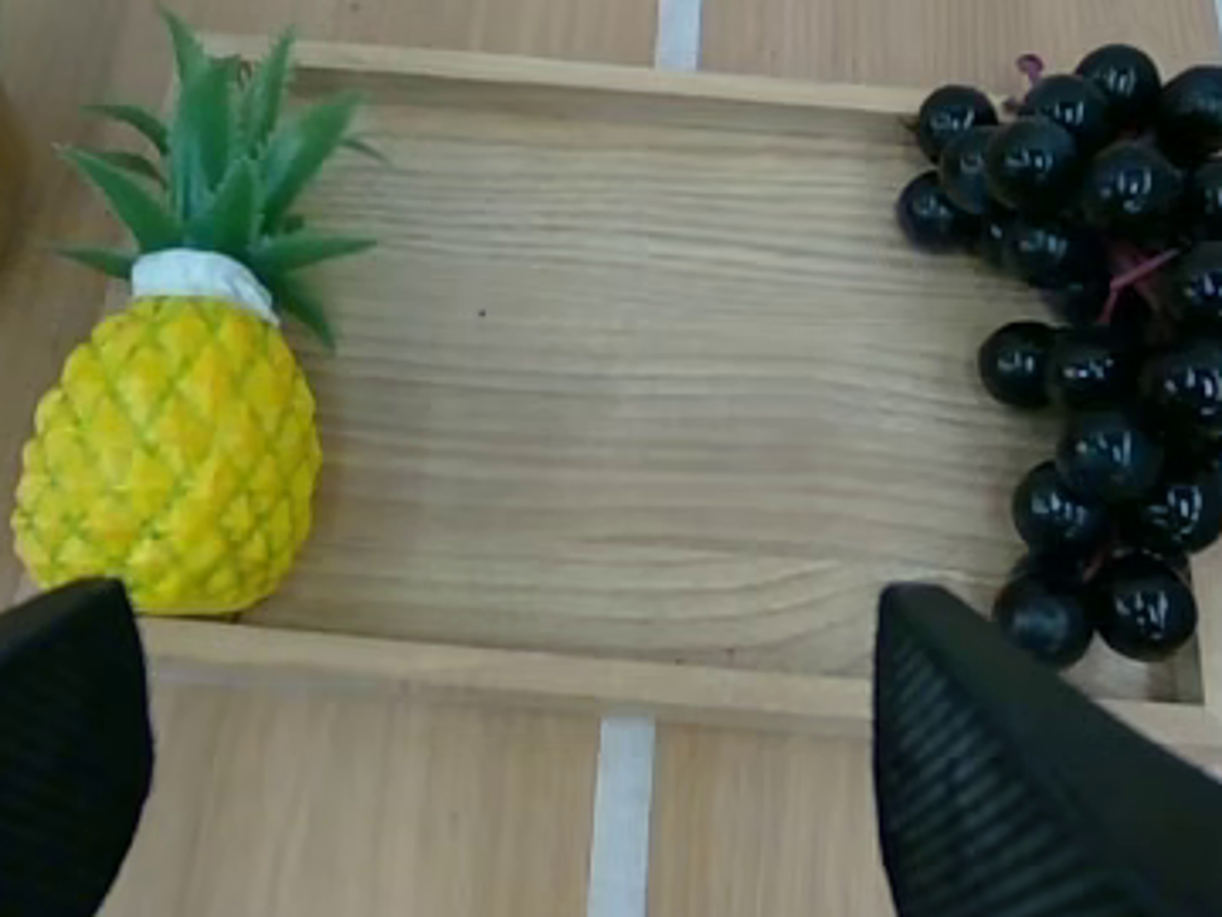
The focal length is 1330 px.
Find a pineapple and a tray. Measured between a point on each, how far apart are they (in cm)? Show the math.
Pineapple: pixel (168, 456), depth ≈ 25.2 cm
Tray: pixel (653, 405), depth ≈ 32.0 cm
Offset in the image plane ≈ 9.2 cm
Depth offset = 32.0 - 25.2 = 6.8 cm
Total distance = sqrt(offset in the image plane^2 + depth offset^2) = sqrt(9.2^2 + 6.8^2) = 11.4 cm
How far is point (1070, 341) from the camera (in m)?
0.29
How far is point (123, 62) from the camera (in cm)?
37.4
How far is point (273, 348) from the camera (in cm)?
27.8
